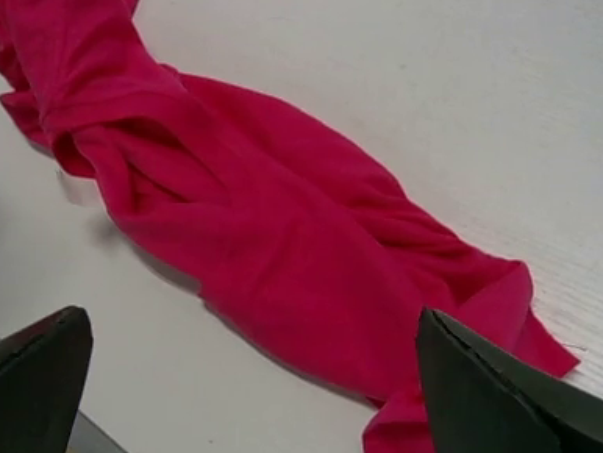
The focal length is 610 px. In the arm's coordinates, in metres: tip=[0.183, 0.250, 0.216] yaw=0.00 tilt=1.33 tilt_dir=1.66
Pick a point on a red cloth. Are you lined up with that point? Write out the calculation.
Red cloth: at (303, 242)
Spot straight below the gripper: (392, 433)
Error right in the image ≈ -0.045 m
Error up in the image ≈ 0.112 m
Image right, in the arm's axes = (cos(yaw), sin(yaw)) = (cos(0.00), sin(0.00)) = (1.000, 0.000)
Image up, in the arm's axes = (-sin(yaw), cos(yaw)) = (0.000, 1.000)
Move = error right * image right + error up * image up = -0.045 * (1.000, 0.000) + 0.112 * (0.000, 1.000) = (-0.045, 0.112) m
Goal = tip + move = (0.183, 0.250) + (-0.045, 0.112) = (0.138, 0.362) m
Length of the move = sqrt((-0.045)^2 + 0.112^2) = 0.121 m
Lined up (within 0.02 m)? 0.121 >= 0.02, so no
